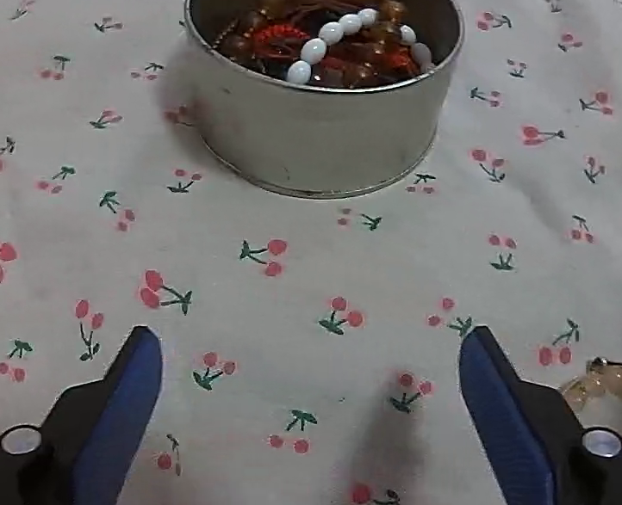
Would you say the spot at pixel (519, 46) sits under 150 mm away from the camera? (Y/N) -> N.
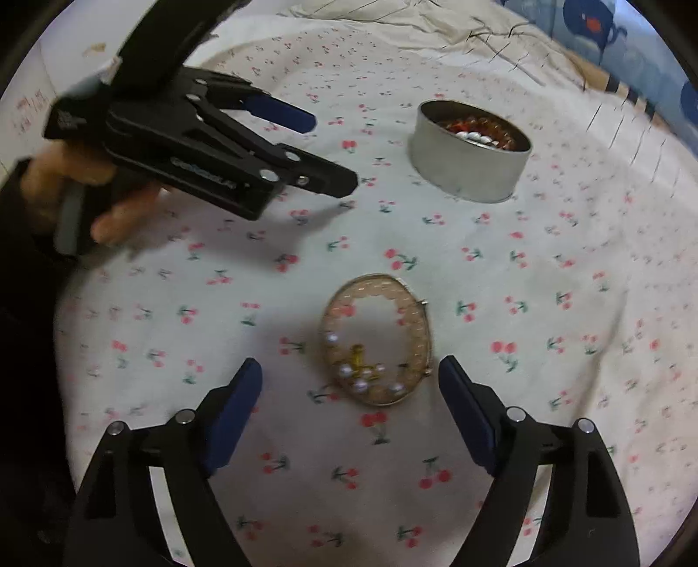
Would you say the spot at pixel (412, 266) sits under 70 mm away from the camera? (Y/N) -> N.
